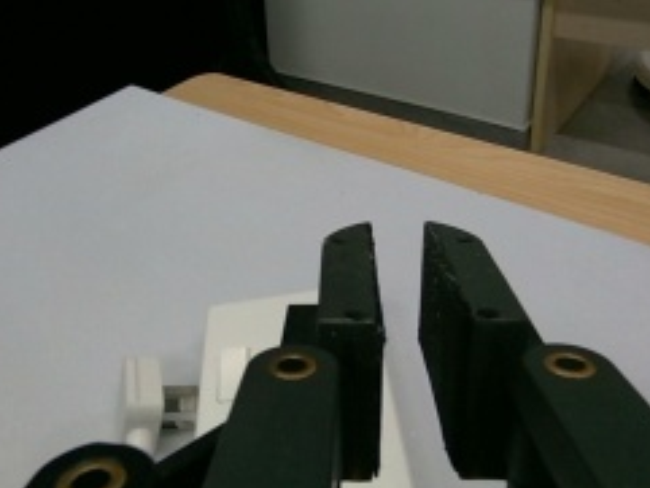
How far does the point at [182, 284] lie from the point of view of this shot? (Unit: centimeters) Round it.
36 cm.
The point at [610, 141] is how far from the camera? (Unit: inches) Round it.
60 in.
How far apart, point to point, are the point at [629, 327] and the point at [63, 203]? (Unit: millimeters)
396 mm.
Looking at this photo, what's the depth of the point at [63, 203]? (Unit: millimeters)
453 mm.
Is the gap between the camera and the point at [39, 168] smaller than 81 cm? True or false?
True.
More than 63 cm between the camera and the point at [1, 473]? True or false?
False.
